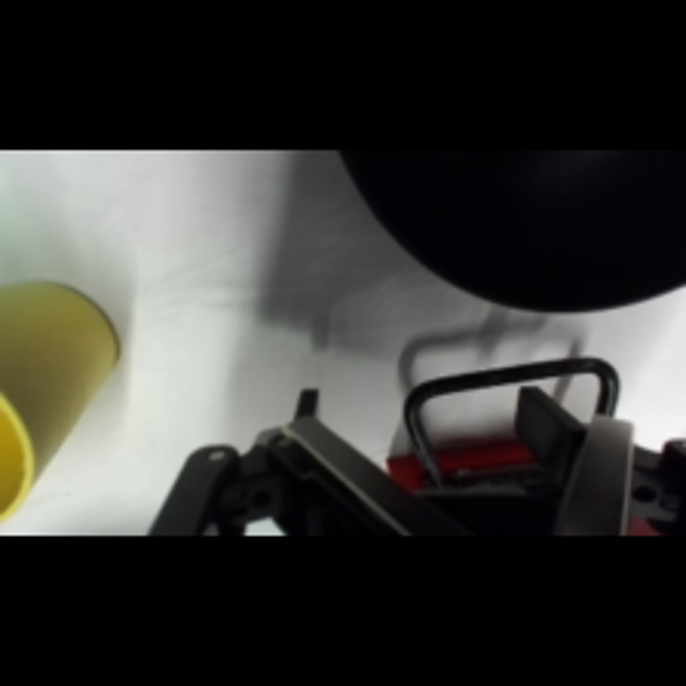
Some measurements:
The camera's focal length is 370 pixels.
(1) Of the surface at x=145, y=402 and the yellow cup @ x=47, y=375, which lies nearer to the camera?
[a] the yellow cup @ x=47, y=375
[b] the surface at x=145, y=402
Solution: [a]
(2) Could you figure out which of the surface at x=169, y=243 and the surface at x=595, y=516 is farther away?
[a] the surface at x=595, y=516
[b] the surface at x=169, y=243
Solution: [b]
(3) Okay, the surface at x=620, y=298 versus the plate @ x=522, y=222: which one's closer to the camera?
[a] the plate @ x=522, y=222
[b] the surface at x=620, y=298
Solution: [b]
